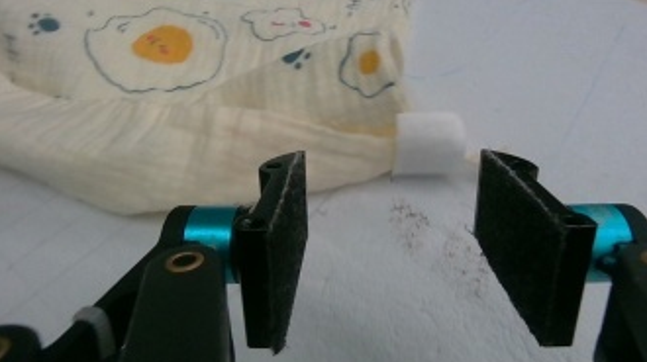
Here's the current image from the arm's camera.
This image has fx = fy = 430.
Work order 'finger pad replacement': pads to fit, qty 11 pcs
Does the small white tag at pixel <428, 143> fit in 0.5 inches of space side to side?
no

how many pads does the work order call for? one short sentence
The work order calls for 11 pcs.

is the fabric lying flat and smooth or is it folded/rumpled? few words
folded over, a bit rumpled

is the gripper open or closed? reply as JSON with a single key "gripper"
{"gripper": "open"}

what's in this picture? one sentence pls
Two black gripper fingers with teal bands are over a white surface with some dark specks on it, and behind them lies a cream cloth printed with fried eggs and paw prints.

